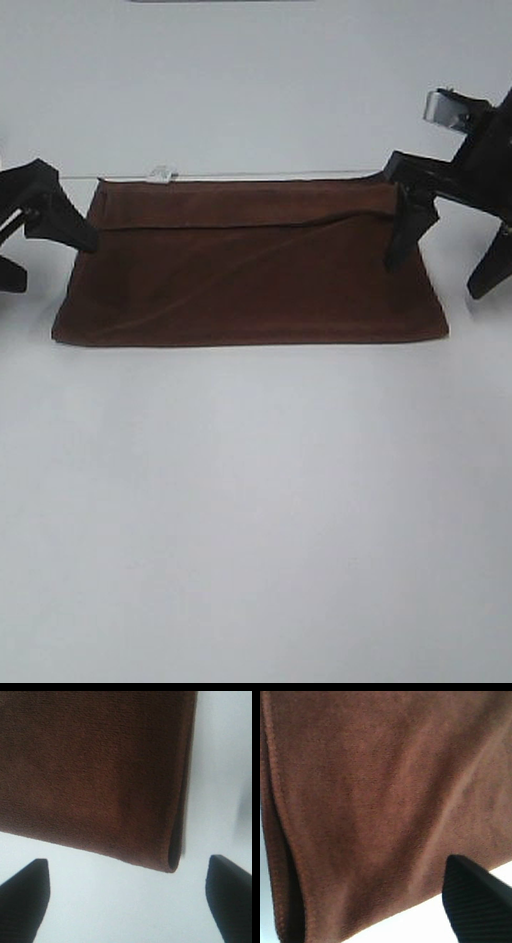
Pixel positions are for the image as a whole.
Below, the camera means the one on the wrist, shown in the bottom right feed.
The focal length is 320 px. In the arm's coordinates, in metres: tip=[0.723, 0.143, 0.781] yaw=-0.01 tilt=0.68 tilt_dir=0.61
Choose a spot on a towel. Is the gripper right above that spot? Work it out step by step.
Towel: at (392, 783)
Spot straight below the gripper: (280, 856)
Gap right in the image ≈ 0.085 m
Gap up in the image ≈ 0.042 m
Image right, in the arm's axes = (cos(yaw), sin(yaw)) = (cos(-0.01), sin(-0.01)) = (1.000, -0.010)
Image up, in the arm's axes = (-sin(yaw), cos(yaw)) = (0.010, 1.000)
Move = gap right × image right + gap up × image up = 0.085 × (1.000, -0.010) + 0.042 × (0.010, 1.000) = (0.085, 0.041) m
Target = tip + move = (0.723, 0.143) + (0.085, 0.041) = (0.808, 0.184) m
Length of the move = √(0.085² + 0.041²) = 0.094 m
Lined up (within 0.02 m)? 0.094 ≥ 0.02, so no
